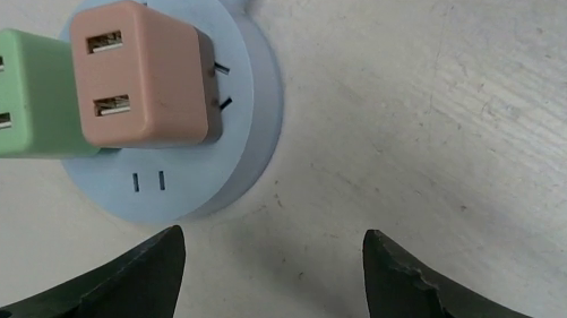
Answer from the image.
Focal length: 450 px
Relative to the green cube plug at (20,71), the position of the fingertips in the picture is lower.
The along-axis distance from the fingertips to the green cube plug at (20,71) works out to 1.4 in.
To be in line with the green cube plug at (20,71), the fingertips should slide 3.1 in to the left.
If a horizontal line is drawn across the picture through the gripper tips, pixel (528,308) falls below it.
